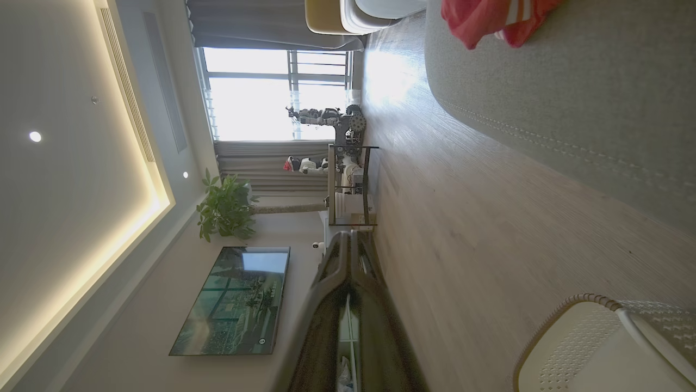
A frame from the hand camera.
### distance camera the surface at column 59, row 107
About 7.4 feet.

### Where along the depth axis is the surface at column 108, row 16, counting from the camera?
About 8.3 feet.

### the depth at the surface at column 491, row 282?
About 2.6 feet.

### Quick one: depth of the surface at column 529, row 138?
About 0.9 feet.

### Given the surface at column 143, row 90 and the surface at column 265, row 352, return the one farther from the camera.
The surface at column 143, row 90.

